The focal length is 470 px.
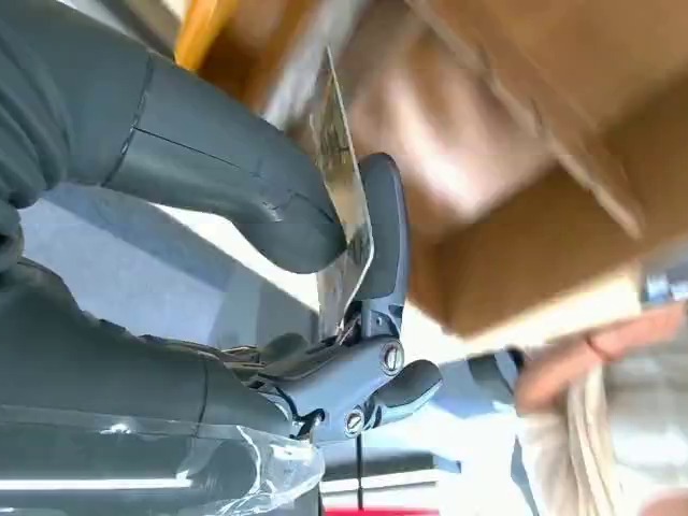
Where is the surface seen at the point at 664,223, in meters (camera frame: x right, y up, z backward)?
(0.128, 0.014, -0.184)

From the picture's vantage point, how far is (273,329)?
4.042ft

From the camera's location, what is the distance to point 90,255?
1.74 m

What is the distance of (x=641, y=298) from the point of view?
488 mm

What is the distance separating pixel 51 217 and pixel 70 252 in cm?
18.8

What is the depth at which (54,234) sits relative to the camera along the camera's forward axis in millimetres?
1628

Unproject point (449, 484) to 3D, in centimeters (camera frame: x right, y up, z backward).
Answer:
(118.4, -253.4, -515.6)

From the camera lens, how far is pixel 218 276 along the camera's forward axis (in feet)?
6.27

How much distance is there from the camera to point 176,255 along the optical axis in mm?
1776

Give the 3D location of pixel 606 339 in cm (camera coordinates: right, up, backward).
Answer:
(40.6, -12.6, -71.3)

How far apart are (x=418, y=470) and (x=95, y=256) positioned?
4.44 meters

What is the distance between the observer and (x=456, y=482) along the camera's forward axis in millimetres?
5229

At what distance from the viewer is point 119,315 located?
6.913 ft

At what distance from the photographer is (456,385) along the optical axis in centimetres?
316.5

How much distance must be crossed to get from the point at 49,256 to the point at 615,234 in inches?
76.34
